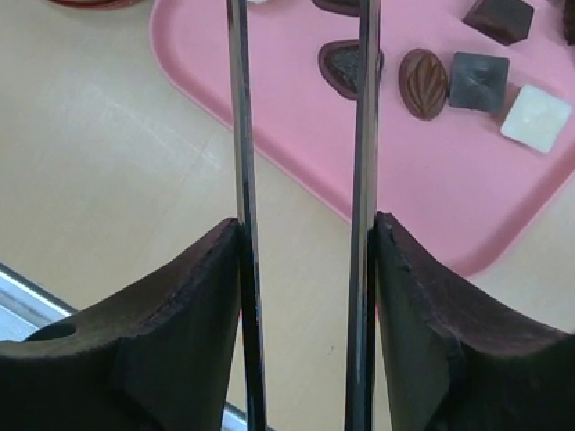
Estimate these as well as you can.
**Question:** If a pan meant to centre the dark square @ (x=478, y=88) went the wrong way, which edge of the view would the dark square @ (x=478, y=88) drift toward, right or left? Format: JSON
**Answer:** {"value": "right"}

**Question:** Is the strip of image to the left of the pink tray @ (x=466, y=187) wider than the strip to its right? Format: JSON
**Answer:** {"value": "yes"}

